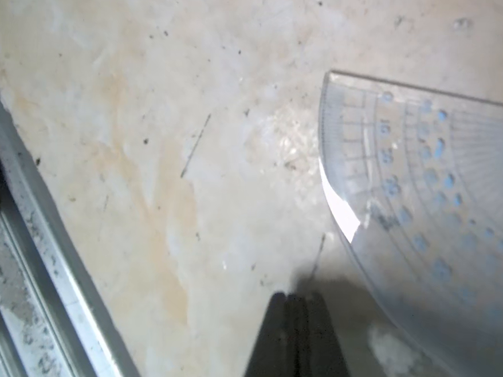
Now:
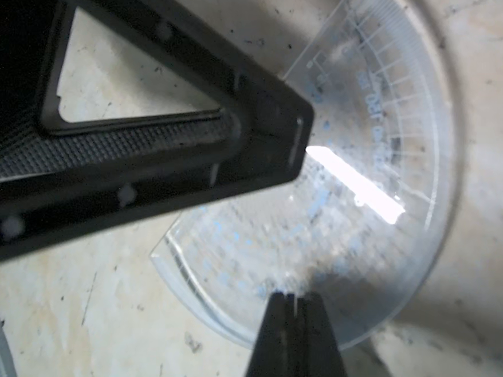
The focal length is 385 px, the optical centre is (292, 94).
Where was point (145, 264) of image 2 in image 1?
[302, 113]
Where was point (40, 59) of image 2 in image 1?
moved
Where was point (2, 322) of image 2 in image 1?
[36, 161]
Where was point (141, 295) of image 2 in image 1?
[293, 151]
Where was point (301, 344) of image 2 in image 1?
on the gripper
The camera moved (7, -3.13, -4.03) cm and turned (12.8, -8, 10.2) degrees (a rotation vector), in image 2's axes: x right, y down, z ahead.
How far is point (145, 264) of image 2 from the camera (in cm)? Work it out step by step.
Same point in image 1: (302, 113)
Lens distortion: small, but non-square pixels can throw off triangulation
Depth ≈ 13.3 cm
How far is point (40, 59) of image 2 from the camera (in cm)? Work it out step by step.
Same point in image 1: it moved, so can't triangulate
Depth ≈ 9.0 cm
